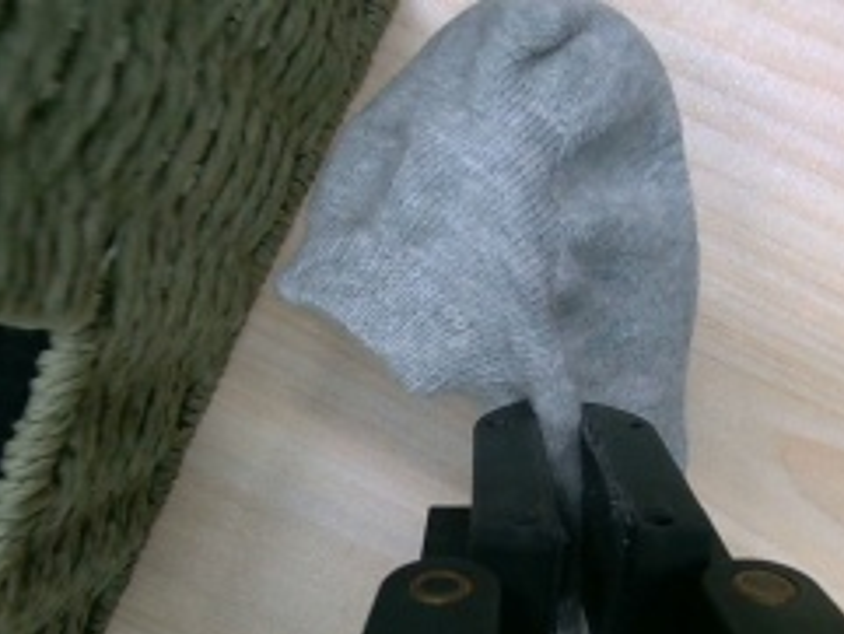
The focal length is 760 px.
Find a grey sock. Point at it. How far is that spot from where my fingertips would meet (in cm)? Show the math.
Where the fingertips would meet: pixel (549, 464), depth ≈ 11.2 cm
Grey sock: pixel (499, 257), depth ≈ 9.7 cm
Ahead = object depth − fingertip depth = 9.7 − 11.2 = -1.5 cm
Right of the fingertips ≈ -0.8 cm
Down from the fingertips ≈ -2.7 cm
Total distance = √(ahead² + right² + down²) = √((-1.5)² + (-0.8)² + (-2.7)²) = 3.2 cm
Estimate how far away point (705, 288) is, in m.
0.175
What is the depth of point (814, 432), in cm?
17.8
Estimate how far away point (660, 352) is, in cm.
12.8
